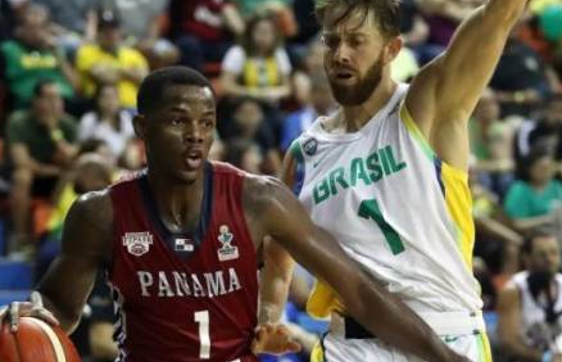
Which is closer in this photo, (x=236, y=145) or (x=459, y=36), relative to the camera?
(x=459, y=36)

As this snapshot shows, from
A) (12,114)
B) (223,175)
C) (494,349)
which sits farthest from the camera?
(12,114)

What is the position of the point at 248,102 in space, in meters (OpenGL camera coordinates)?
(-0.22, 0.52, -13.19)

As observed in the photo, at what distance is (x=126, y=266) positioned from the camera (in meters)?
5.08

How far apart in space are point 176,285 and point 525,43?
10.9 m

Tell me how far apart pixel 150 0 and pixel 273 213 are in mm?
9382

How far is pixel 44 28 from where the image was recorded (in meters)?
13.4

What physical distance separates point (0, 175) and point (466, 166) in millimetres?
7896

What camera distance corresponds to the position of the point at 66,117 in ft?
42.5

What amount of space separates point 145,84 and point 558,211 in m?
8.50

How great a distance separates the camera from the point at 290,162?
5711mm

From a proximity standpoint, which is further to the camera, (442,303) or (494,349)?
(494,349)

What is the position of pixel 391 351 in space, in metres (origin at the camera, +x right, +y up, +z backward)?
(0.29, -0.45, -5.31)

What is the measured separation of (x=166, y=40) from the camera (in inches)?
573

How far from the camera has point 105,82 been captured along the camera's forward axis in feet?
44.0

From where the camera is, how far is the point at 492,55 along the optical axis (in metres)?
5.23

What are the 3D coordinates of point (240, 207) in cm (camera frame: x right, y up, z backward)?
(-10, -7, -518)

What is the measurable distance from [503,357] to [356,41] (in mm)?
5635

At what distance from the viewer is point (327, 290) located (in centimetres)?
549

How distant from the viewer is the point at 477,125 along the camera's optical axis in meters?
14.3

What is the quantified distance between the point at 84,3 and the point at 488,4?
30.6 ft

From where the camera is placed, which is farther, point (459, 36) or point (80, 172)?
point (80, 172)

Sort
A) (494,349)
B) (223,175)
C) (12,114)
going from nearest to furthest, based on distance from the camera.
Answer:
(223,175) → (494,349) → (12,114)
